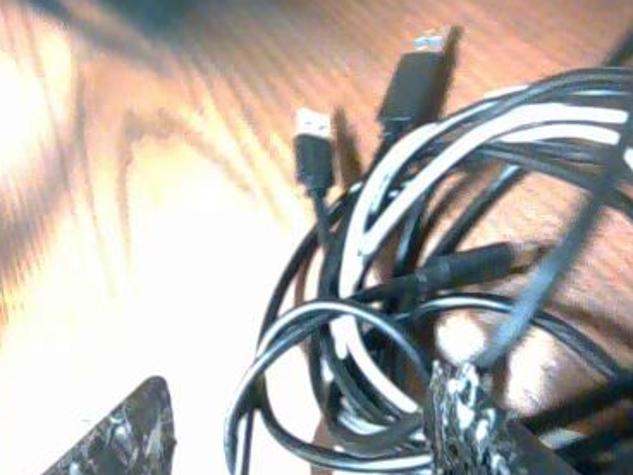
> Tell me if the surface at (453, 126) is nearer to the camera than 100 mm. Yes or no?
No.
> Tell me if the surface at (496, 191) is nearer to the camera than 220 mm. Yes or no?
Yes.
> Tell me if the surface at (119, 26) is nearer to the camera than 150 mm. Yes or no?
No.
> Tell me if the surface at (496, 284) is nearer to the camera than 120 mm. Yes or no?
No.
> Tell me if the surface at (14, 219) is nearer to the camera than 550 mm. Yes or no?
Yes.
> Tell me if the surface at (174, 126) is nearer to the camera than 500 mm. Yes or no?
Yes.
